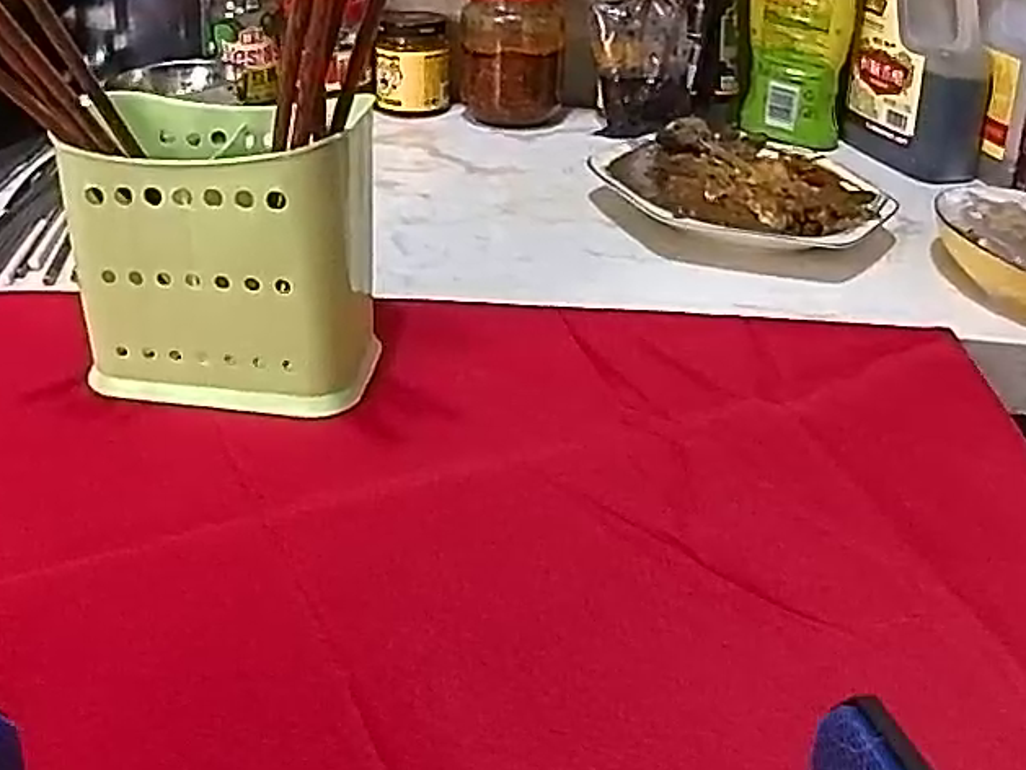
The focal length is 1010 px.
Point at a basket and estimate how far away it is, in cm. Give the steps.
Pixel: (222, 269)
Endpoints: (74, 254), (371, 254)
Apparent size = 371 - 74 = 297 px
Actual size: about 14.0 cm
Depth = focal length * actual size / apparent size = 1010 * 14.0 / 297 = 47.6 cm
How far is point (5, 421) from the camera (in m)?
0.471
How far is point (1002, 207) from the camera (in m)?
0.626
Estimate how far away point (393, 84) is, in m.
0.872
